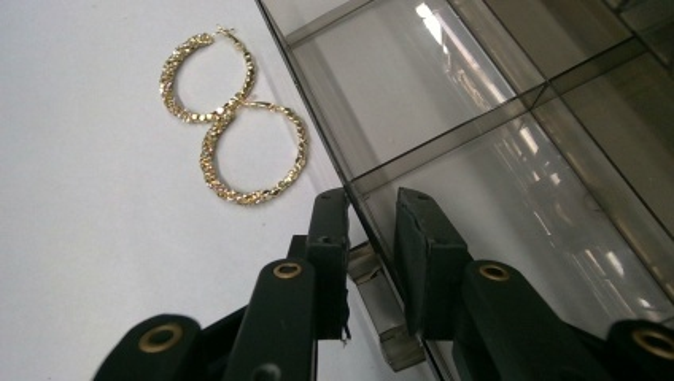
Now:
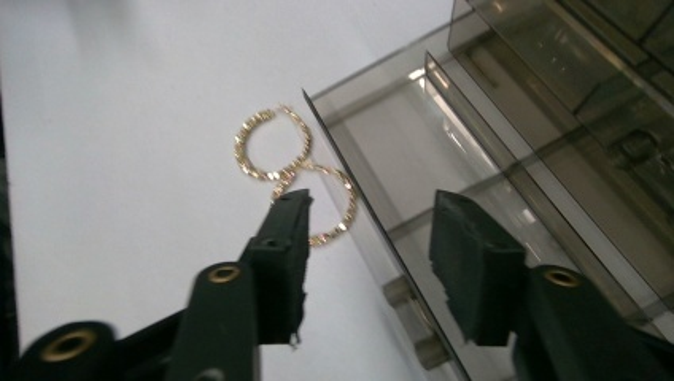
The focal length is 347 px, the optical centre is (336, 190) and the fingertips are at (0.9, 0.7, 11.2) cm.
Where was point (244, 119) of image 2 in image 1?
[175, 46]
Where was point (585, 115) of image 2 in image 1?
[637, 17]
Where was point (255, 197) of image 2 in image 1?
[182, 145]
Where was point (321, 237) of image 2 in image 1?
[261, 194]
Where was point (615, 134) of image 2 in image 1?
out of view
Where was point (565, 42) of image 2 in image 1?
out of view
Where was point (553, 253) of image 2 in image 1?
[588, 215]
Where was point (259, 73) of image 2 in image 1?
out of view
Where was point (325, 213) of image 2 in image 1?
[268, 163]
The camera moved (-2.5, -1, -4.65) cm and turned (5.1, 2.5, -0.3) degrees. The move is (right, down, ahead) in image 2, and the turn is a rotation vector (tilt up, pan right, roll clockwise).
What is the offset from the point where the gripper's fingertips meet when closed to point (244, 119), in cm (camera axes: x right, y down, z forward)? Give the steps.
In image 1: (175, 46)
Lens distortion: small
Without the rotation = (175, 46) rotated by (-5.1, -2.5, 0.3) degrees = (162, 78)
Disparity in x = 162 - 244 = -82 px
Pixels from centre = 162 - 336 = -174 px
Depth = (focal length × move right - pixels from centre × move ahead) / disparity = (347 × (-2.5) - (-174) × (-4.65)) / (-82) = (-867.5 - 809.1) / (-82) = -1676.6 / (-82) = 20.4 cm
Right of the camera = (x - centre x) × depth / focal length = (244 - 336) × 20.4 / 347 = -5.4 cm
Down from the camera = (y - centre y) × depth / focal length = (119 - 190) × 20.4 / 347 = -4.2 cm
Offset = (right, down, depth) - fingertips = (-5.4, -4.2, 20.4) - (0.9, 0.7, 11.2) = (-6.3, -4.9, 9.2) cm
Would closing now pinch that exact spot? no
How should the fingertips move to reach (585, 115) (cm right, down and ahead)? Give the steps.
In image 1: (637, 17)
Lens distortion: too large to triangulate
Depth ≈ 12.7 cm
Right of the camera = (x - centre x) × depth / focal length = (585 - 336) × 12.7 / 347 = 9.1 cm
Down from the camera = (y - centre y) × depth / focal length = (115 - 190) × 12.7 / 347 = -2.7 cm
Offset = (right, down, depth) - fingertips = (9.1, -2.7, 12.7) - (0.9, 0.7, 11.2) = (8.2, -3.4, 1.5) cm
Would closing now pinch that exact spot? no
